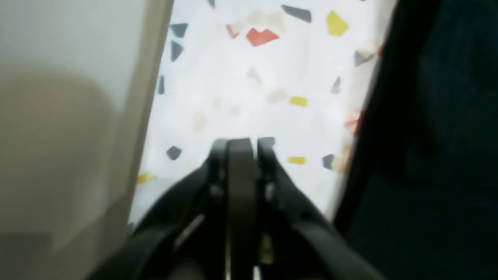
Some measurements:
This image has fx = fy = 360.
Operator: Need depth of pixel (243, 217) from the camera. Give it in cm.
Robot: 9.2 cm
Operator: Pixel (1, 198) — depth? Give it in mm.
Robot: 172 mm
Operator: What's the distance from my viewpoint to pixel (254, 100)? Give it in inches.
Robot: 7.4 in
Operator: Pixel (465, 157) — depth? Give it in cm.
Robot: 18.6 cm
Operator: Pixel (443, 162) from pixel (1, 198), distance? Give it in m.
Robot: 0.226 m
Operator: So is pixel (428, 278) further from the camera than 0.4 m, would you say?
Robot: Nope
